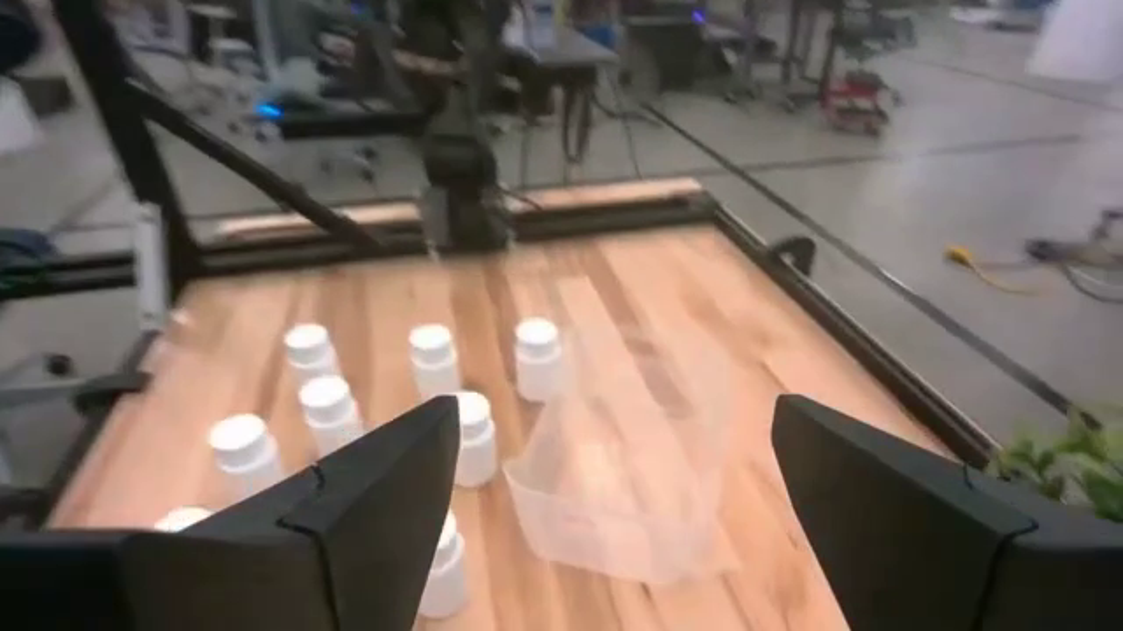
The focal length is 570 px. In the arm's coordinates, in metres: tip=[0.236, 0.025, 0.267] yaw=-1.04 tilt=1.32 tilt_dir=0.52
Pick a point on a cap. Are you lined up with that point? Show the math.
Cap: pixel (239, 435)
Going straight down, the gripper lands: below the picture
Offset right in the picture ≈ -0.237 m
Offset up in the picture ≈ 0.205 m
Picture right, in the arm's axes = (cos(yaw), sin(yaw)) = (cos(-1.04), sin(-1.04)) = (0.506, -0.862)
Picture up, in the arm's axes = (-sin(yaw), cos(yaw)) = (0.862, 0.506)
Move = offset right × picture right + offset up × picture up = -0.237 × (0.506, -0.862) + 0.205 × (0.862, 0.506) = (0.057, 0.308) m
Goal = tip + move = (0.236, 0.025) + (0.057, 0.308) = (0.293, 0.333) m
Length of the move = √(0.057² + 0.308²) = 0.313 m
Lined up (within 0.02 m)? 0.313 ≥ 0.02, so no
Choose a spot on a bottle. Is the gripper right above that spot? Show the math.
Bottle: pixel (325, 397)
Going straight down, the gripper lands: below the picture
Offset right in the picture ≈ -0.188 m
Offset up in the picture ≈ 0.246 m
Picture right, in the arm's axes = (cos(yaw), sin(yaw)) = (cos(-1.04), sin(-1.04)) = (0.506, -0.862)
Picture up, in the arm's axes = (-sin(yaw), cos(yaw)) = (0.862, 0.506)
Move = offset right × picture right + offset up × picture up = -0.188 × (0.506, -0.862) + 0.246 × (0.862, 0.506) = (0.117, 0.287) m
Goal = tip + move = (0.236, 0.025) + (0.117, 0.287) = (0.353, 0.312) m
Length of the move = √(0.117² + 0.287²) = 0.310 m
Lined up (within 0.02 m)? 0.310 ≥ 0.02, so no
